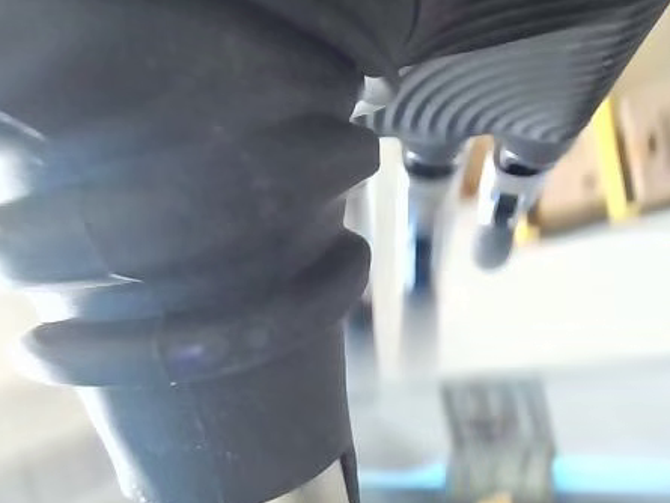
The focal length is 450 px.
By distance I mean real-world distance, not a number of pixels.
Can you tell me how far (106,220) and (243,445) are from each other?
5.6 centimetres

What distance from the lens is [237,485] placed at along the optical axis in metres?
0.102

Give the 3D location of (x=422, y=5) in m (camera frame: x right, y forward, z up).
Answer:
(0.016, 0.089, 0.044)

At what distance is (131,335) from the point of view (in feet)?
0.285

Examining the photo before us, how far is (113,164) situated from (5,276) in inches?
1.56

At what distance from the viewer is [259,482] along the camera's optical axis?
0.103 metres

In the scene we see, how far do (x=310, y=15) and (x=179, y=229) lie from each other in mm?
36

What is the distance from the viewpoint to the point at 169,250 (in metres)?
0.074

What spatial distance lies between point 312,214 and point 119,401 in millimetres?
55

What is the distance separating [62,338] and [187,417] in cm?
2.8

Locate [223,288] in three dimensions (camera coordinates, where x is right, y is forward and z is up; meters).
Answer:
(-0.020, 0.083, -0.007)

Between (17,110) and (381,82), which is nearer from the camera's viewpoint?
(17,110)

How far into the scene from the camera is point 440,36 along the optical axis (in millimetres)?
100

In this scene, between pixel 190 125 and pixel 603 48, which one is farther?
pixel 603 48

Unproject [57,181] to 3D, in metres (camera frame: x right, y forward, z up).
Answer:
(-0.042, 0.074, 0.010)

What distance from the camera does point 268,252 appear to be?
0.082 m

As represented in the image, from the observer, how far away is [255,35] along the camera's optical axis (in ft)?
0.216

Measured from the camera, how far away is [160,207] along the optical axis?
0.072 meters

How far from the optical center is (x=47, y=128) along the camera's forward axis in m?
0.063

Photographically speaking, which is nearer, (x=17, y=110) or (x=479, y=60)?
(x=17, y=110)
